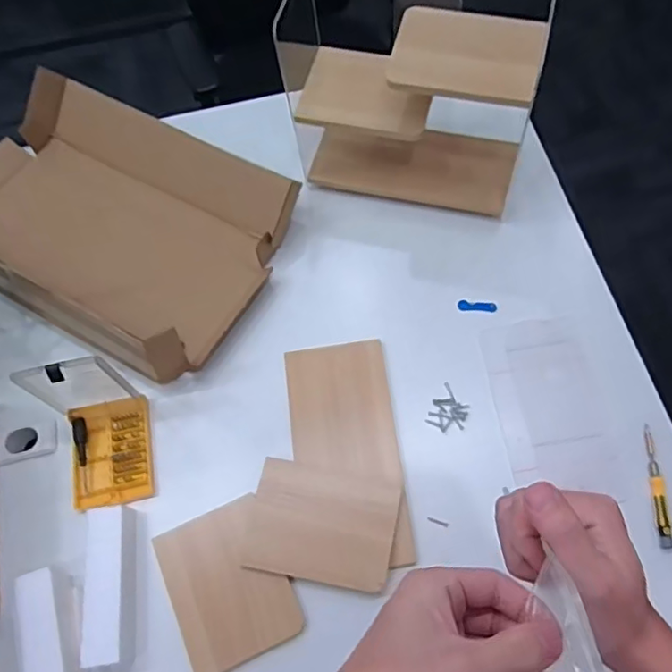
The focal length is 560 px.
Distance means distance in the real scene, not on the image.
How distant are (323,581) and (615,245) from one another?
1526 millimetres

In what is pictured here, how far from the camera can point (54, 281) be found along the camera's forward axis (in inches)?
38.68

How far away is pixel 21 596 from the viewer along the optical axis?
2.321ft

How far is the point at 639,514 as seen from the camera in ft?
2.334

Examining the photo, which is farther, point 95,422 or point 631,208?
point 631,208

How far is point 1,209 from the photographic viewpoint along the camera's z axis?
3.158ft

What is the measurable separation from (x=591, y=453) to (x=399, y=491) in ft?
0.915

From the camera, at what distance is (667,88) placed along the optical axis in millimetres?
1934

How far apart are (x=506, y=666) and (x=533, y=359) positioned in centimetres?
62.8

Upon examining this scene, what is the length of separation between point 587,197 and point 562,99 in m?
0.461

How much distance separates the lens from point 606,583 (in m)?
0.272

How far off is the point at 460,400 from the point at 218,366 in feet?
1.255

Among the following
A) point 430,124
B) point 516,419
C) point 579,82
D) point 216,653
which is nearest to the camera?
point 216,653

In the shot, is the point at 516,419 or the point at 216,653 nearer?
the point at 216,653

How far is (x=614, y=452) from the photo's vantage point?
74.5cm

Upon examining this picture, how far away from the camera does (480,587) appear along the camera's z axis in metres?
0.293

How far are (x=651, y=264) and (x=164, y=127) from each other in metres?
1.447

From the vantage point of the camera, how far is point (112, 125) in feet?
3.424

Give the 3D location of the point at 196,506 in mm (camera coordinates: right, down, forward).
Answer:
(-202, 251, 806)

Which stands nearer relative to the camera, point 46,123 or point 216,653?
point 216,653

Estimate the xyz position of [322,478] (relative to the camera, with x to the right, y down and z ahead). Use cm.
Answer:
(-1.9, 20.7, 78.4)

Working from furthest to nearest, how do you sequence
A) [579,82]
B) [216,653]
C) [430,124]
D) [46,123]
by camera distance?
[579,82] → [46,123] → [430,124] → [216,653]

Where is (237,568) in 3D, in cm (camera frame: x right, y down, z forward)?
(-13.3, 31.8, 73.6)
